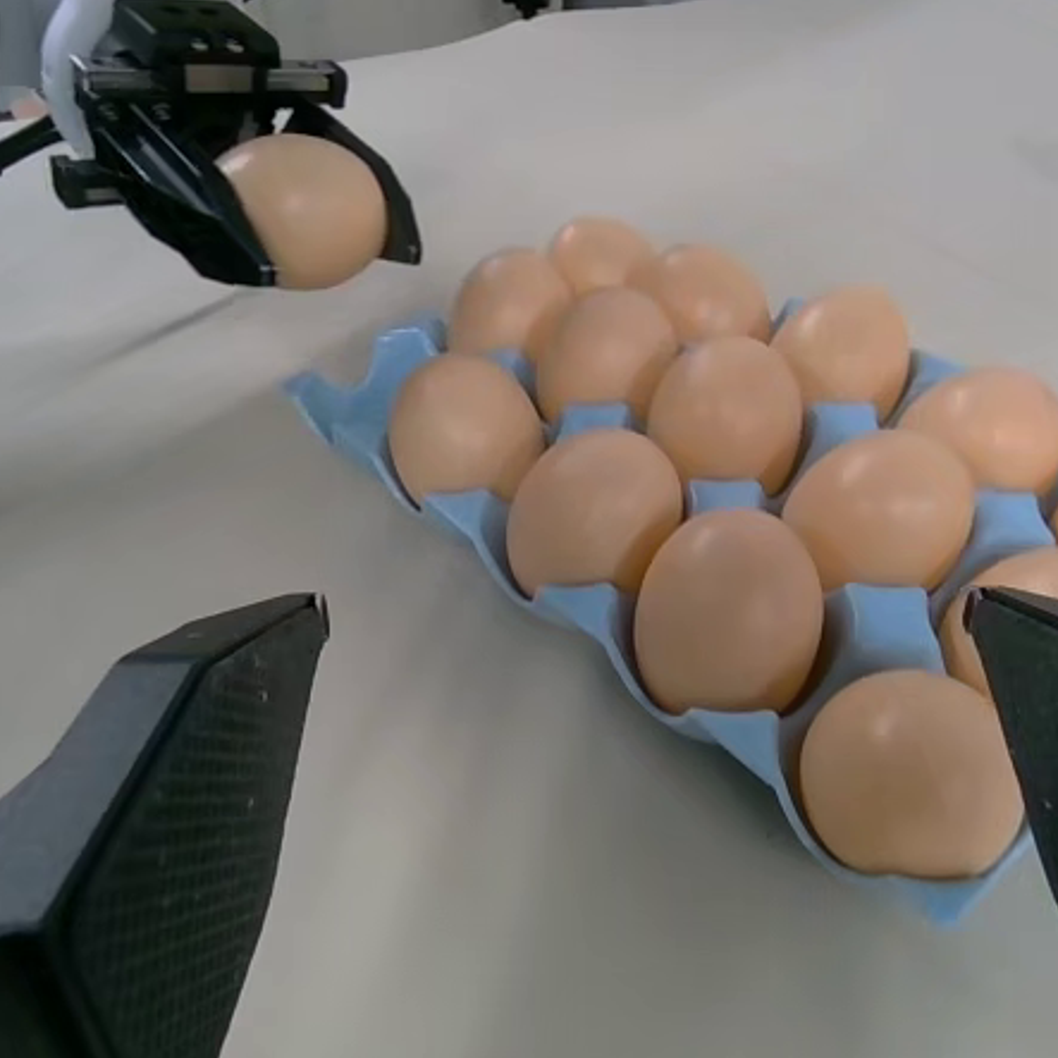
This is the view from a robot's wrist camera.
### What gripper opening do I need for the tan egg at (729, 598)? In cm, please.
It measures about 3.7 cm.

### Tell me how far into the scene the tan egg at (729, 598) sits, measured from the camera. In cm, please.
That's 18.2 cm.

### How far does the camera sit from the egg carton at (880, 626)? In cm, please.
Depth: 19.2 cm.

